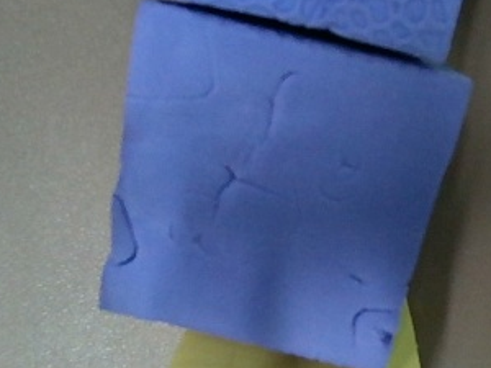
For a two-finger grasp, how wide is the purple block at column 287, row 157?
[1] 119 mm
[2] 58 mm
2
